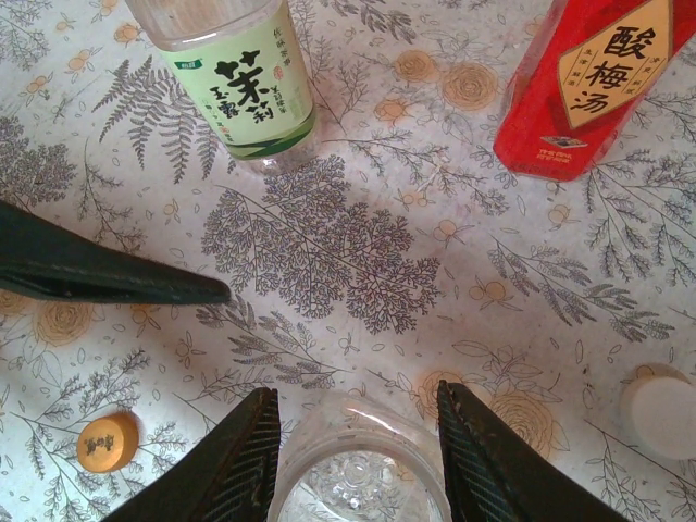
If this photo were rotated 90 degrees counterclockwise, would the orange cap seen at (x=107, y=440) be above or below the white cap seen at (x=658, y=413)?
Below.

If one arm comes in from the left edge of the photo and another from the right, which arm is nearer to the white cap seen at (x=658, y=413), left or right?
Right.

